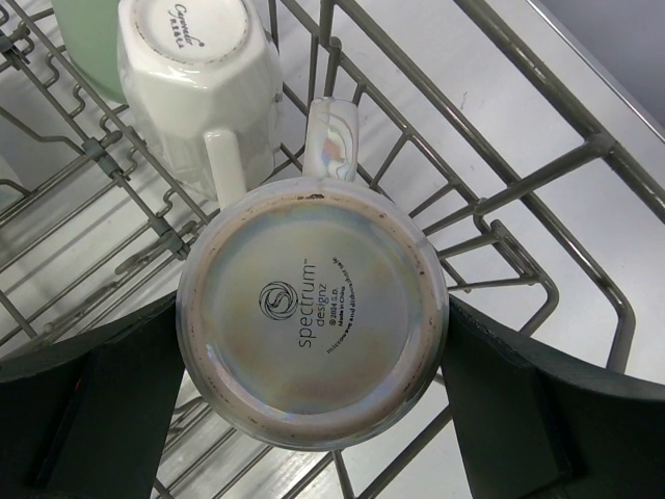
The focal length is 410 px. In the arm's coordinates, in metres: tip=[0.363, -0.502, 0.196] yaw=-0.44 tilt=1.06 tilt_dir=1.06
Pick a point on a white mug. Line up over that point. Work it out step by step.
White mug: pixel (197, 88)
Spot straight below the gripper: (314, 300)
Error right in the image ~ -0.051 m
Error up in the image ~ 0.090 m
Image right, in the arm's axes = (cos(yaw), sin(yaw)) = (cos(-0.44), sin(-0.44)) = (0.905, -0.426)
Image up, in the arm's axes = (-sin(yaw), cos(yaw)) = (0.426, 0.905)
Move = error right * image right + error up * image up = -0.051 * (0.905, -0.426) + 0.090 * (0.426, 0.905) = (-0.008, 0.103) m
Target = tip + move = (0.363, -0.502) + (-0.008, 0.103) = (0.355, -0.399) m
Distance to move = sqrt((-0.008)**2 + 0.103**2) = 0.103 m
Lined up to begin with (within 0.02 m)? 0.103 >= 0.02, so no
